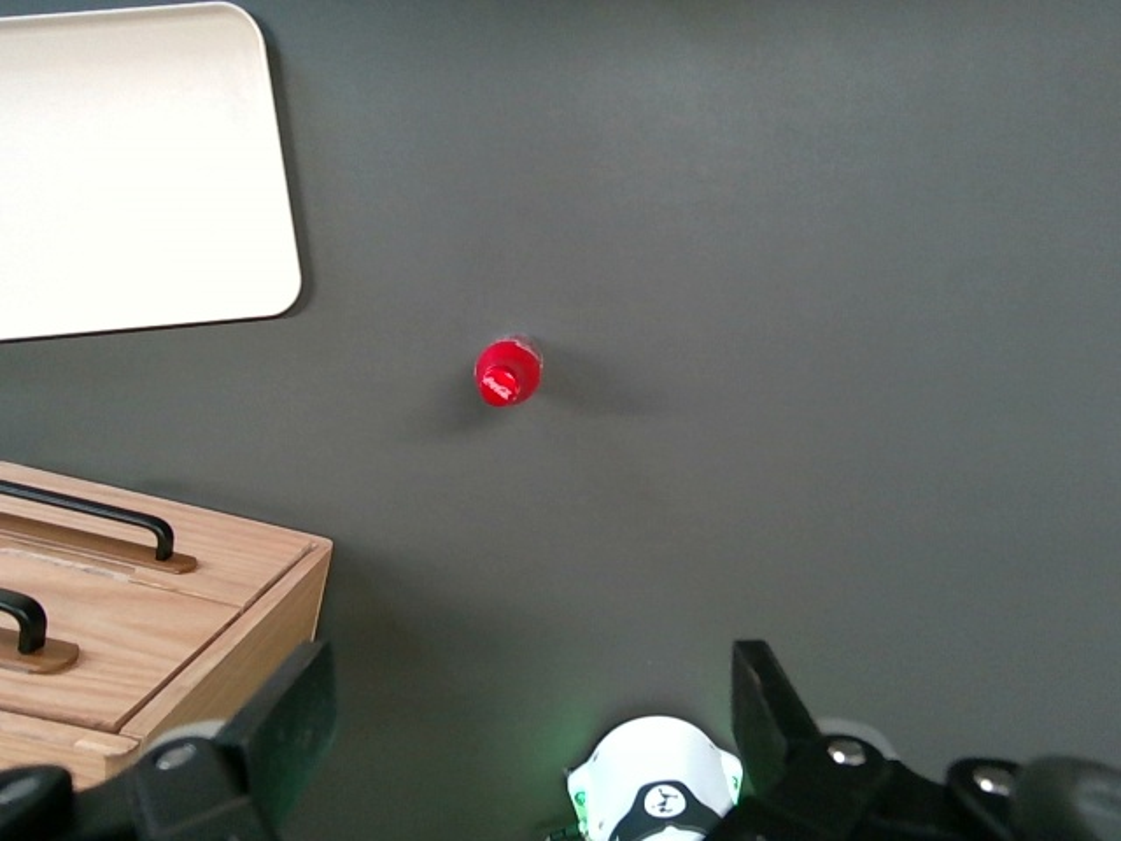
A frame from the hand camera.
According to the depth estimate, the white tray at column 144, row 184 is 598 millimetres from the camera.
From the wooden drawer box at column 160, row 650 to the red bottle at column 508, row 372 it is 295 millimetres.
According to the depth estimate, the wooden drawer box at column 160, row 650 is 439 millimetres from the camera.
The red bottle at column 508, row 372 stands 169 millimetres high.
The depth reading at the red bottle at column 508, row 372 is 480 millimetres.
